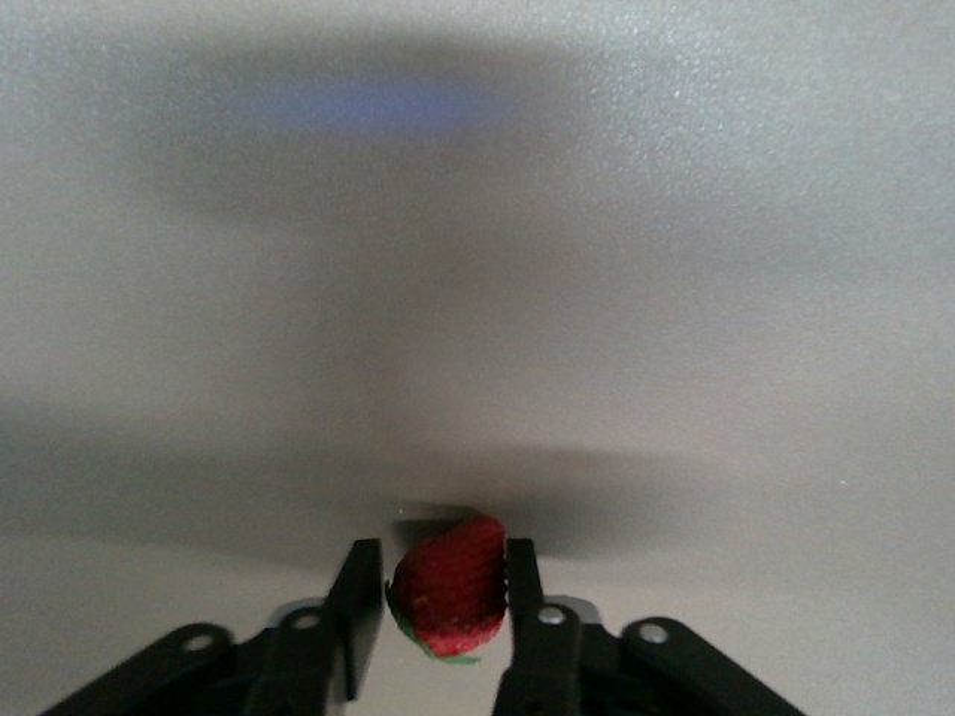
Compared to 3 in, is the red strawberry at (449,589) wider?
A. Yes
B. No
B
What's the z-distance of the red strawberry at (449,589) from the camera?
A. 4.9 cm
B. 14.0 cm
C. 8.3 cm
B
